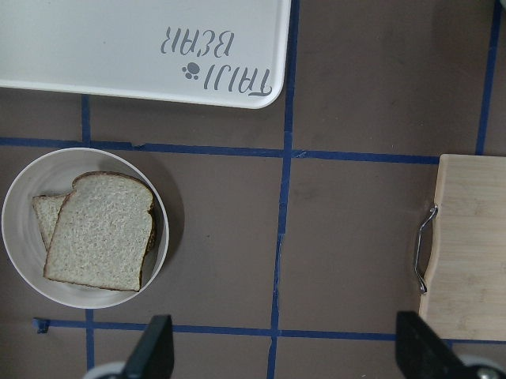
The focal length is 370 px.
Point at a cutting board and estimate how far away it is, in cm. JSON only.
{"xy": [462, 305], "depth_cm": 46.5}
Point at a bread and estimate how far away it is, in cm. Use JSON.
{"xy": [103, 238], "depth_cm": 41.4}
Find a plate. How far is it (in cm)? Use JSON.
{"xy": [50, 175], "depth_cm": 43.9}
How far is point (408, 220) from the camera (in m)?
0.462
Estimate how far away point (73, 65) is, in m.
0.427
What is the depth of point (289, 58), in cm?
43.1
